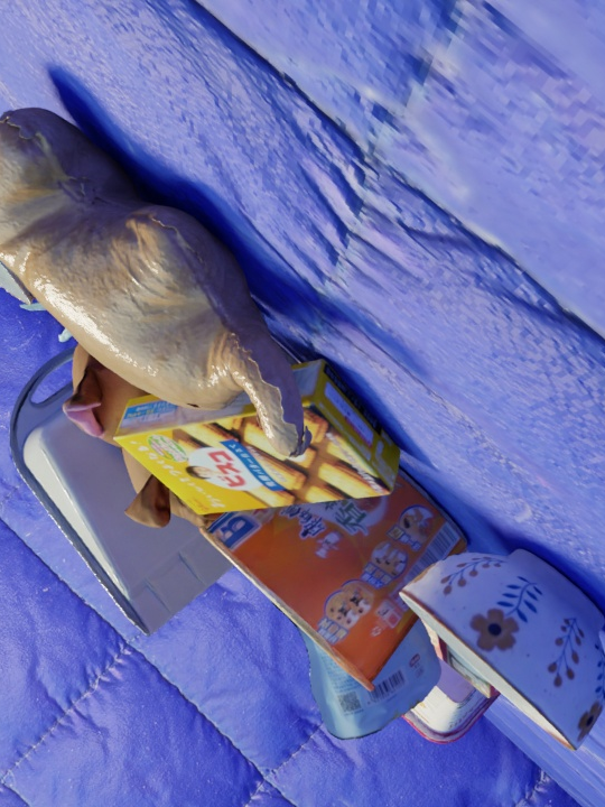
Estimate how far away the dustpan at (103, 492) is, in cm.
99.7
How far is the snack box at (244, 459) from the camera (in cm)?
58.0
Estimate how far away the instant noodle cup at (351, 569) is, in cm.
66.6
